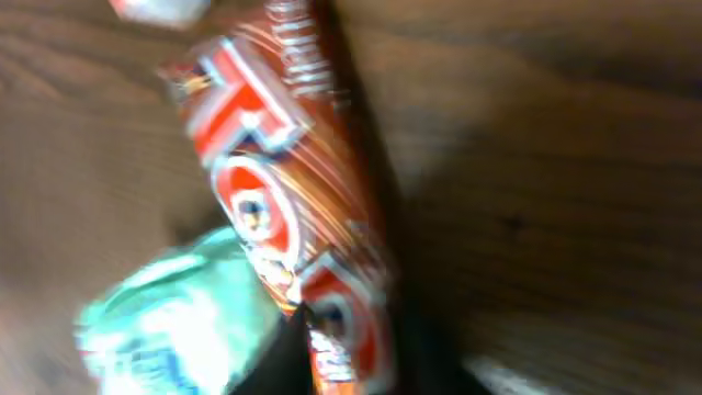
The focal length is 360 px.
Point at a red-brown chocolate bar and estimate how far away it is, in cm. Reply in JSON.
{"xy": [259, 94], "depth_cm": 8.2}
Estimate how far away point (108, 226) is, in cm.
17.9
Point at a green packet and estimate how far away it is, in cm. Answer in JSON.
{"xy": [177, 333], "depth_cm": 10.4}
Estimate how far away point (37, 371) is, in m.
0.289
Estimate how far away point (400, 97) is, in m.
0.087
